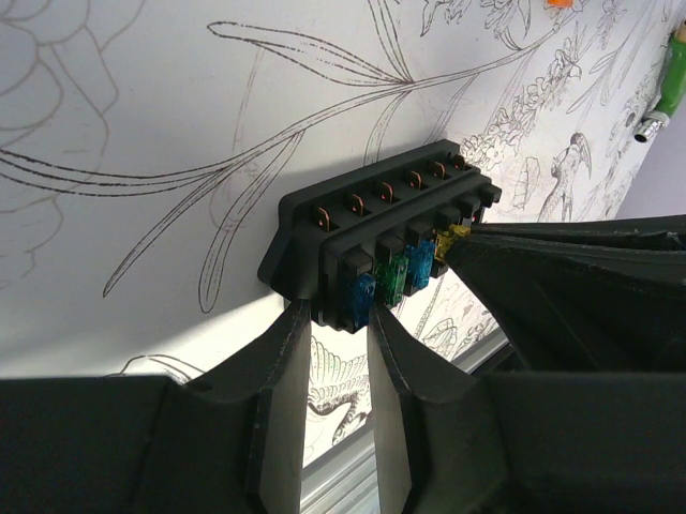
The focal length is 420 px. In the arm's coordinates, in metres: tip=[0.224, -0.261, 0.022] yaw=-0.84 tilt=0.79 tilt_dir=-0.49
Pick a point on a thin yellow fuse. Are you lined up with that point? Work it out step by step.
Thin yellow fuse: pixel (448, 236)
Where the gripper would land, going straight down: (326, 308)
Error right in the image ≈ 0.049 m
Error up in the image ≈ 0.017 m
Image right, in the arm's axes = (cos(yaw), sin(yaw)) = (cos(-0.84), sin(-0.84)) = (0.667, -0.745)
Image up, in the arm's axes = (-sin(yaw), cos(yaw)) = (0.745, 0.667)
Move = error right * image right + error up * image up = 0.049 * (0.667, -0.745) + 0.017 * (0.745, 0.667) = (0.045, -0.025) m
Target = tip + move = (0.224, -0.261) + (0.045, -0.025) = (0.269, -0.286) m
Distance to move = sqrt(0.045^2 + (-0.025)^2) = 0.051 m
Lined up (within 0.02 m)? 0.051 >= 0.02, so no
